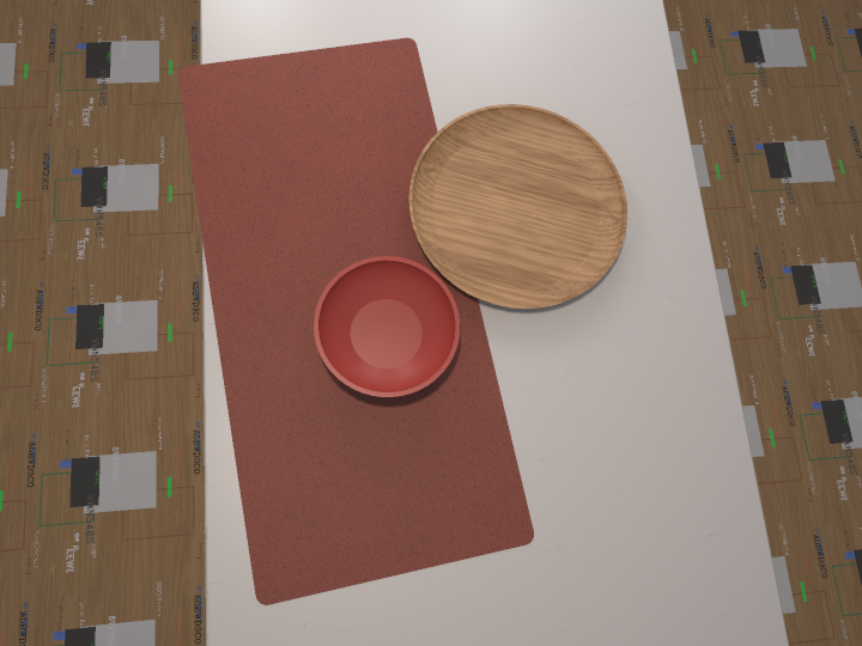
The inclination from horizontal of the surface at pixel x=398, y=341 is 0°.
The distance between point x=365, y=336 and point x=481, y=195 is 8 inches.
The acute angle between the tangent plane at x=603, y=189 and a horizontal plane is 21°.
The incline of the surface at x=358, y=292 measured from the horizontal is 36°.
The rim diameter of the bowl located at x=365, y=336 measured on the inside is 5 inches.
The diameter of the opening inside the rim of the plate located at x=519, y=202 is 9 inches.
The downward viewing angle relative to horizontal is 74°.
